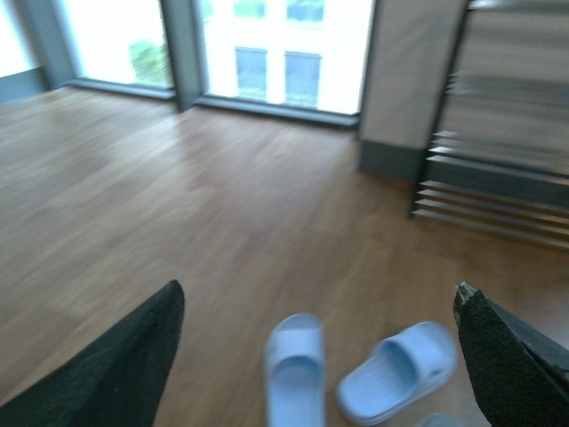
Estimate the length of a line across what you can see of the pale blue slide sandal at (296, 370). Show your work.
Real size ≈ 10.2 cm
Opposite edges: (265, 370), (324, 370)
Apparent size = 324 − 265 = 59 px
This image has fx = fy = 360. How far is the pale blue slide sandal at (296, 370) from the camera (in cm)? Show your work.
Depth = focal length × real size / apparent size = 360 × 10.2 / 59 = 62.2 cm
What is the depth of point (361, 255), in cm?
86.4
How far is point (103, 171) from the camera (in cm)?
123.4
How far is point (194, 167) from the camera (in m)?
1.258
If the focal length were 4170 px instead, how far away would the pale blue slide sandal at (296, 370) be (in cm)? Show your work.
Depth = focal length × real size / apparent size = 4170 × 10.2 / 59 = 720.9 cm
